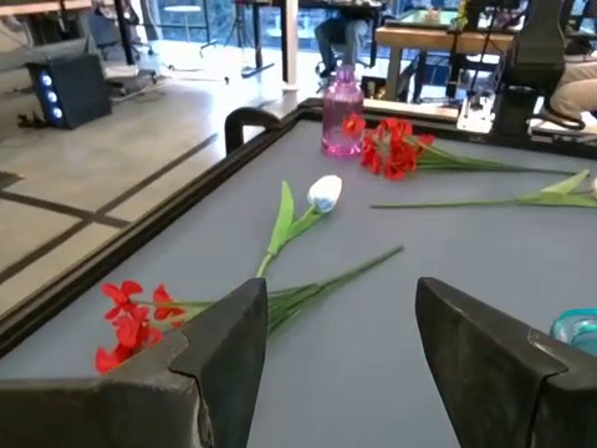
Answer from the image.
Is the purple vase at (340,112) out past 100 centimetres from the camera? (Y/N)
N
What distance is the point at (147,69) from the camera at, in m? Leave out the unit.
4.633
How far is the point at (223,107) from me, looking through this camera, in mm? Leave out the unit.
3812
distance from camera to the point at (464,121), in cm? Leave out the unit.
69.8
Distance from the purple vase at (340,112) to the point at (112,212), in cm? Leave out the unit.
194.1
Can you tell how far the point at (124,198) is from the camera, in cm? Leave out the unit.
234.2
